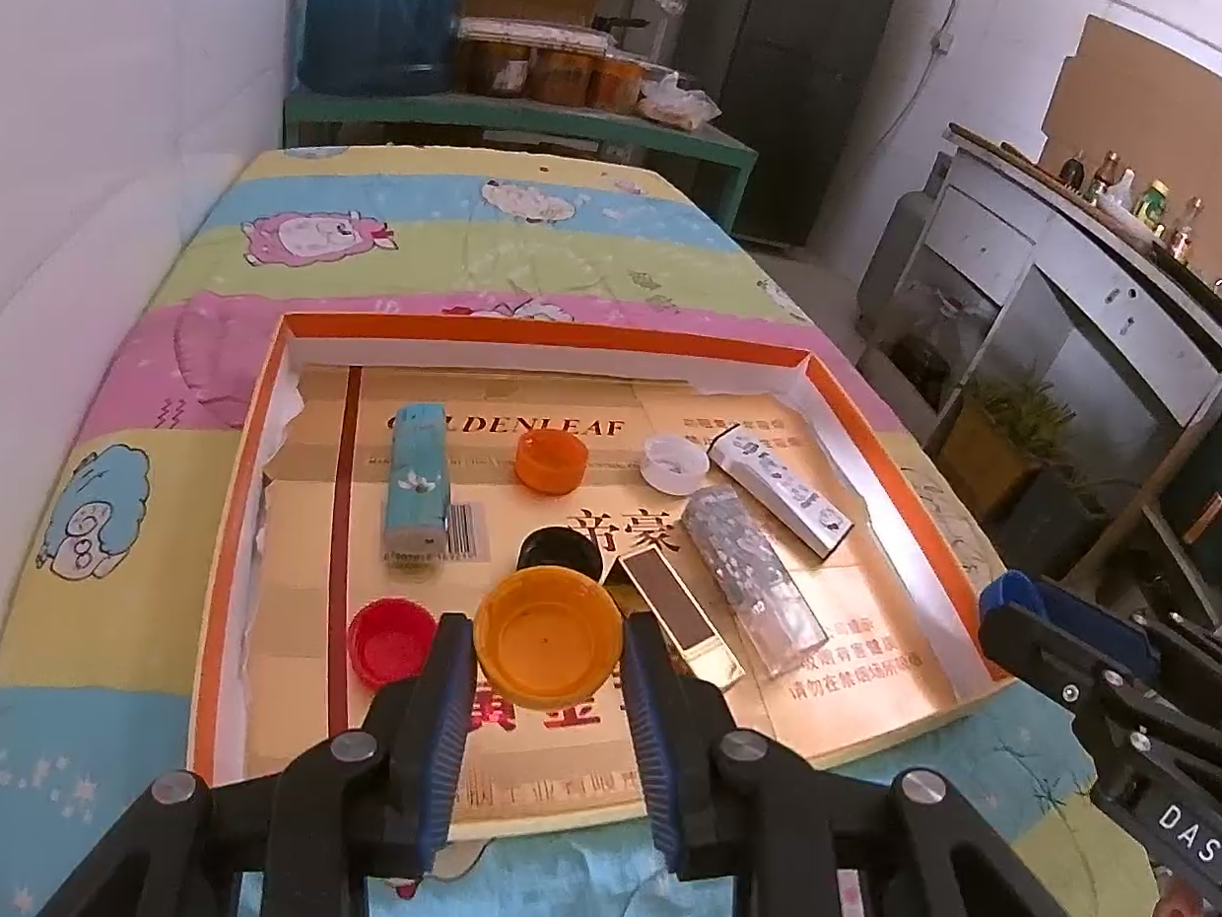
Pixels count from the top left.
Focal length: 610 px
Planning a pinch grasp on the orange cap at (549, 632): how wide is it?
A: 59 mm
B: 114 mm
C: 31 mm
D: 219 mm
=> C
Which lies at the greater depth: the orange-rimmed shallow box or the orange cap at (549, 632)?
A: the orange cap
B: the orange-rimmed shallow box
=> B
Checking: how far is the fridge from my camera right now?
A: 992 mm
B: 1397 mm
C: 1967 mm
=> B
